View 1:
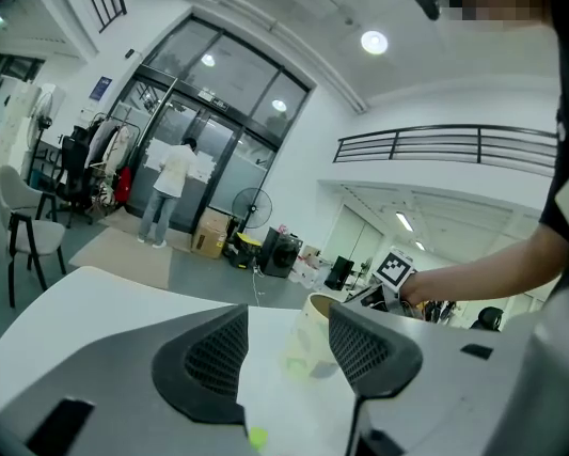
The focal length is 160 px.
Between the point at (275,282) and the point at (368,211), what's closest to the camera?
point at (275,282)
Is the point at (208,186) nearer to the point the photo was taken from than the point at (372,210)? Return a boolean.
true
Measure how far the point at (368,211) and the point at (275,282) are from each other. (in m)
4.2
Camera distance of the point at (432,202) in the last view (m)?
2.4
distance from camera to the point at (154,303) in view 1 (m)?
0.4
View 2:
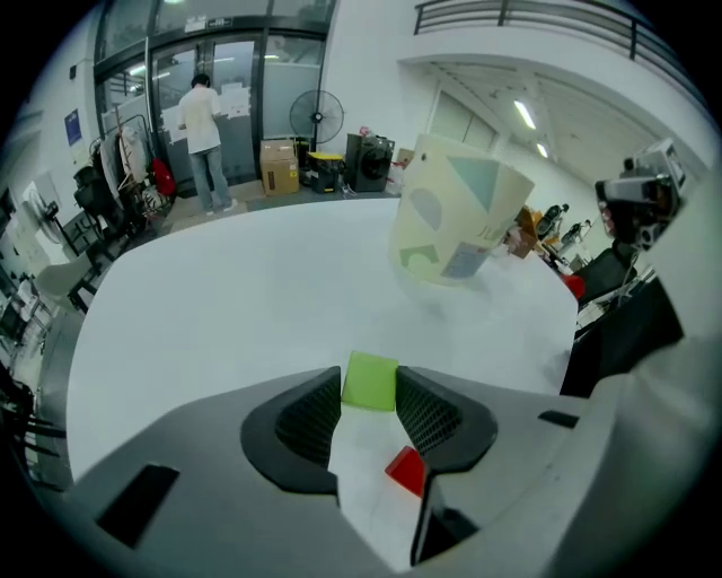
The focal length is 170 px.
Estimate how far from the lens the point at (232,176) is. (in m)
2.1
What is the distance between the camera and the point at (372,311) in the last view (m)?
0.2
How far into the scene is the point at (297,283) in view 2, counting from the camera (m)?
0.2
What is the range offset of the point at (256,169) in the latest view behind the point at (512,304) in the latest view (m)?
2.0
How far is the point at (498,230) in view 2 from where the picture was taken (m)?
0.2
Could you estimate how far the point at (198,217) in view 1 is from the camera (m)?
3.1
